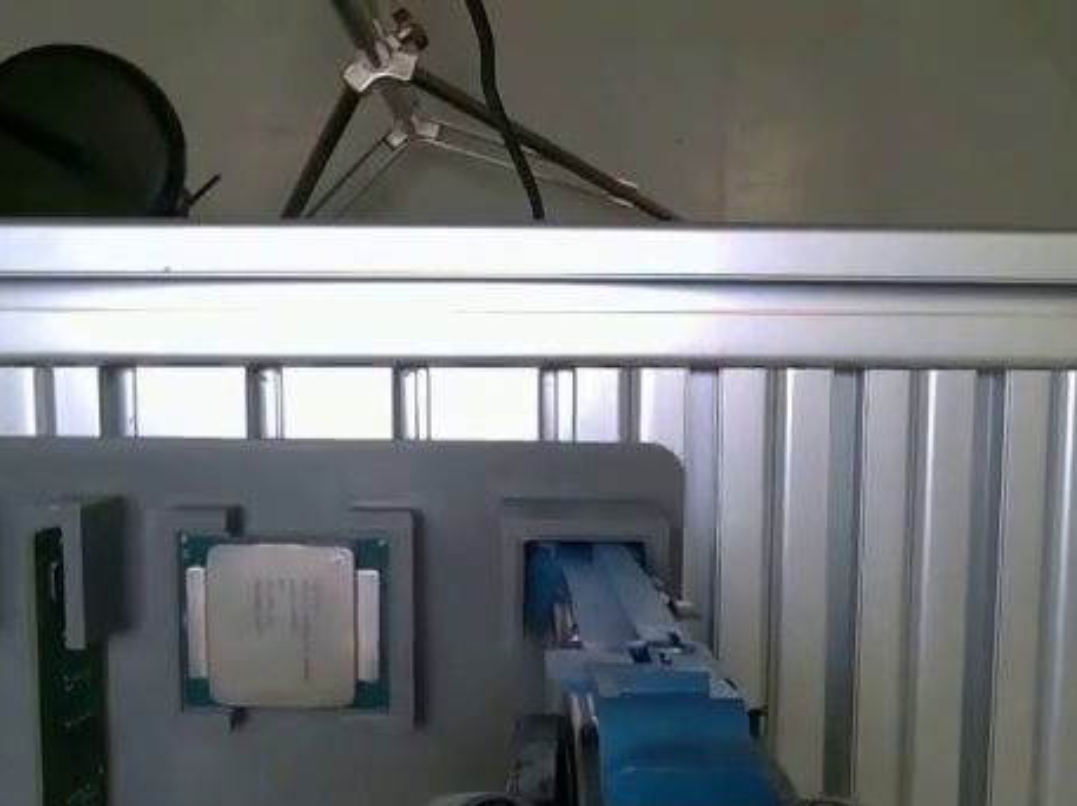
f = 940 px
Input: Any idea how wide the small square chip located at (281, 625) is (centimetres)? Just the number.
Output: 5
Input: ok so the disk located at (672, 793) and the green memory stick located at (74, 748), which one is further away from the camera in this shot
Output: green memory stick
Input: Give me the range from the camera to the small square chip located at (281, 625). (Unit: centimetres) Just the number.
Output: 24
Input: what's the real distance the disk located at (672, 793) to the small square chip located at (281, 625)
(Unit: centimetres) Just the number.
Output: 15
